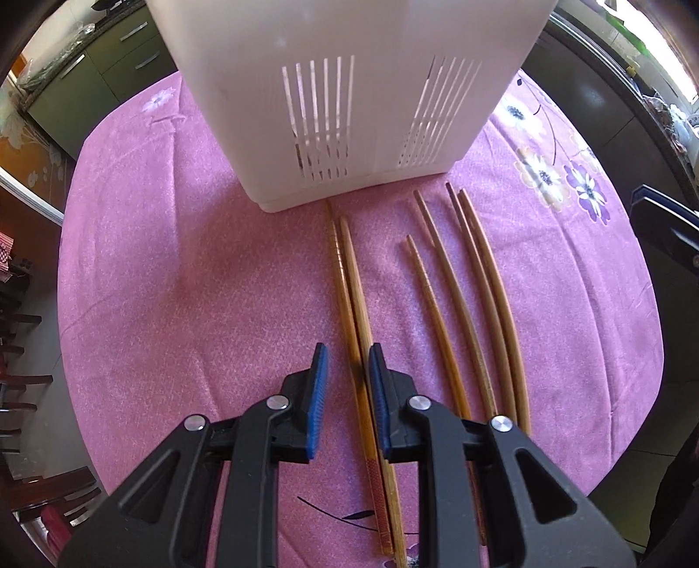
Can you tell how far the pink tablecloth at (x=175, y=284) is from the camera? 14.2 cm.
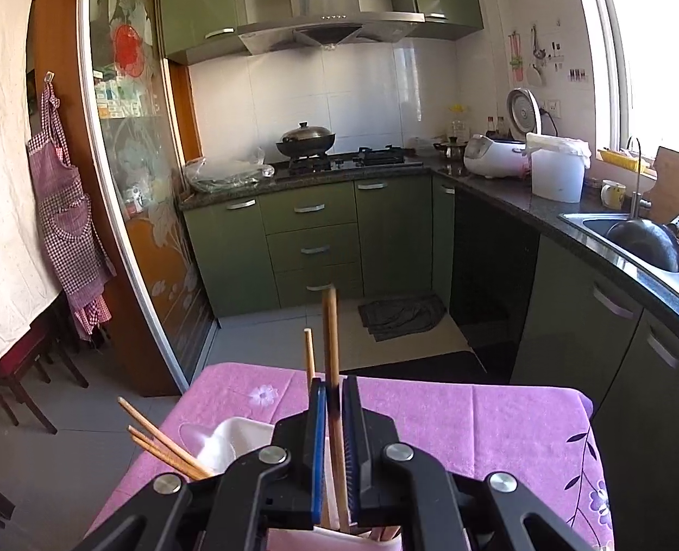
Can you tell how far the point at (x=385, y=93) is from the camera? 190.4 cm.
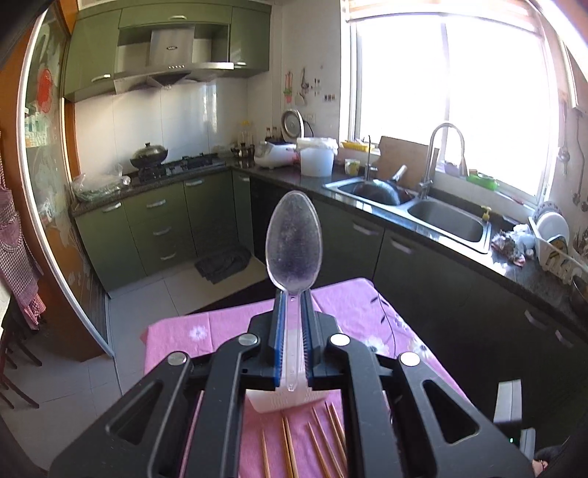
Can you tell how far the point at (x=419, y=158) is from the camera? 105.8 cm.
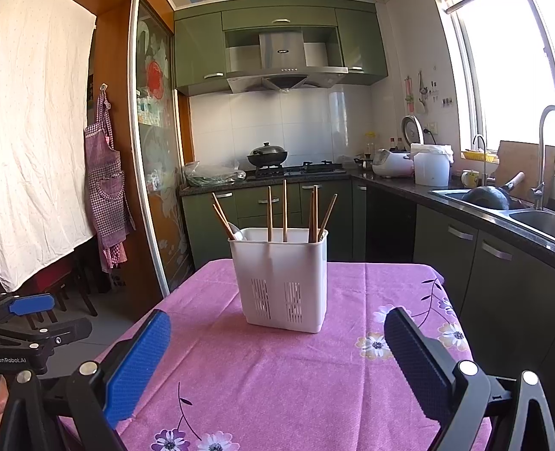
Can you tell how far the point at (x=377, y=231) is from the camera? 153.3 cm.
